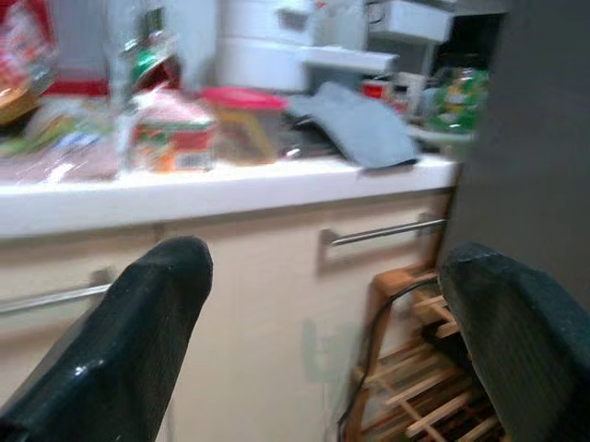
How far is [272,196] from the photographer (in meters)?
0.395

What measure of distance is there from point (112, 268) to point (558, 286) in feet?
1.140

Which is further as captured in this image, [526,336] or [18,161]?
[18,161]

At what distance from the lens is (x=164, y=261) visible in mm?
78

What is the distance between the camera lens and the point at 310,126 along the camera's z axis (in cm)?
58.3

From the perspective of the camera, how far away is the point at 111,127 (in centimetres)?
34.8

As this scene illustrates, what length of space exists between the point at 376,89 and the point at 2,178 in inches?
28.14

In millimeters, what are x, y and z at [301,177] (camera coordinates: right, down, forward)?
(3, -47, 410)

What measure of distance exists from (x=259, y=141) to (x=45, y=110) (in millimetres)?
199

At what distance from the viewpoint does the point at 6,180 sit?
0.281 m

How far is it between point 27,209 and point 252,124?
20.7 centimetres

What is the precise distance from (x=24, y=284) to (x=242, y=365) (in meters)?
0.275

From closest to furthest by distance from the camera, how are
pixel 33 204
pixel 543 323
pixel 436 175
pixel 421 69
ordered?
1. pixel 543 323
2. pixel 33 204
3. pixel 436 175
4. pixel 421 69

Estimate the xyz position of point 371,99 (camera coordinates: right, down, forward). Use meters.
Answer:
(0.125, -0.210, 0.651)

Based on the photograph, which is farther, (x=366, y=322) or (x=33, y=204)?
(x=366, y=322)

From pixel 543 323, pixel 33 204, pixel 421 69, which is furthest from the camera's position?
pixel 421 69

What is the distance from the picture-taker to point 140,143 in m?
0.339

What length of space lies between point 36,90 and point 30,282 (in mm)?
176

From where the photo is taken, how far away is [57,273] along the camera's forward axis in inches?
12.45

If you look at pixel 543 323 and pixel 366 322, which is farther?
pixel 366 322

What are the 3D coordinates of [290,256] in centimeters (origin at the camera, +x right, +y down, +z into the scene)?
(-1.0, 4.3, 46.0)

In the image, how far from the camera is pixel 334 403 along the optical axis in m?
0.633

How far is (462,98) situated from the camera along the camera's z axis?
630 millimetres
